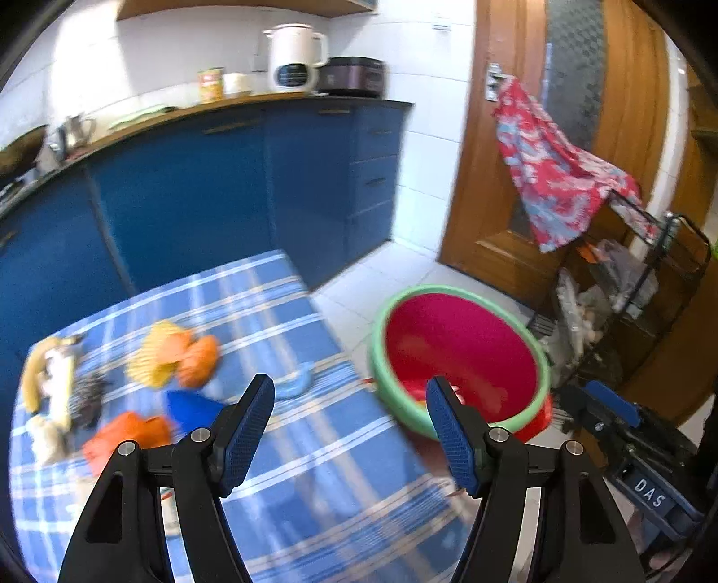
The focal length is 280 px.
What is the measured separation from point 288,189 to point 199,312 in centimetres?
60.3

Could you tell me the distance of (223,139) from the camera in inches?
21.14

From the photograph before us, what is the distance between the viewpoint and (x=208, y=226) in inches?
25.11

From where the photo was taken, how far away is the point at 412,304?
0.406 m

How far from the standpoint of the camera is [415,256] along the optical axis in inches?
56.78

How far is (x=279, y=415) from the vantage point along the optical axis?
238 mm

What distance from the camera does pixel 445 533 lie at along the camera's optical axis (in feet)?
0.517

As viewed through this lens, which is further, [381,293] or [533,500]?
[381,293]

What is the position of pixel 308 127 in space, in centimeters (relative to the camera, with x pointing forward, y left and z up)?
(72.0, 13.6, 55.3)

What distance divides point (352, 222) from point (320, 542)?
114.8 centimetres

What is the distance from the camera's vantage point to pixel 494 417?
15.77 inches

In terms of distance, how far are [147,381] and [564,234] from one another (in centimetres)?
102.4

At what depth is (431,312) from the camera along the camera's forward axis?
17.06 inches

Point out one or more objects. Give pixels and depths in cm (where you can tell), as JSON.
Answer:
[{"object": "orange wrapper", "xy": [130, 431], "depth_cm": 16.6}, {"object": "blue wrapper", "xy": [193, 404], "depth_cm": 19.4}, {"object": "banana peel", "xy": [31, 379]}]

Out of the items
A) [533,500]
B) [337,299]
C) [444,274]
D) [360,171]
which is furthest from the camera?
[444,274]

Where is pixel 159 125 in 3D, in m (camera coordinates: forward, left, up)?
(0.381, 0.410, 0.383)

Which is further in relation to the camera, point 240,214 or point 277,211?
point 277,211

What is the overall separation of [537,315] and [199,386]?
1.188 metres
